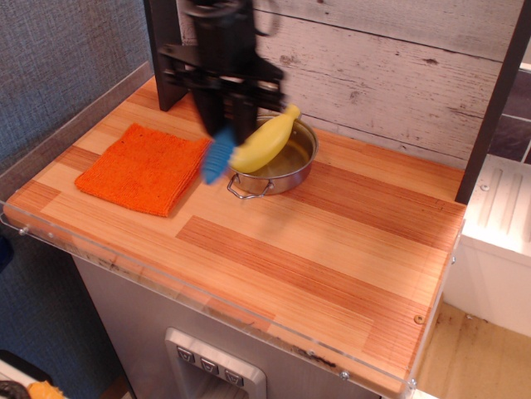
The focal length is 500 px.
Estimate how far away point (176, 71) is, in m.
0.401
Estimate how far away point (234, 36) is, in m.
0.352
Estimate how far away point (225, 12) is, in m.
0.331
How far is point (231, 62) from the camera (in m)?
0.360
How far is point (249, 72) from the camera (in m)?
0.362
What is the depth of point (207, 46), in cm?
35.6
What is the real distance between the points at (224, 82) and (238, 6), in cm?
6.6
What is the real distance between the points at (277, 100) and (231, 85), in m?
0.042
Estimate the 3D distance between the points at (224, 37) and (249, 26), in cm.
3.2
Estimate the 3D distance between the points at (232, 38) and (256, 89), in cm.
4.3
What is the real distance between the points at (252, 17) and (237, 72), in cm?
4.3
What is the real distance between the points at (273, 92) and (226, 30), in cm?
5.5
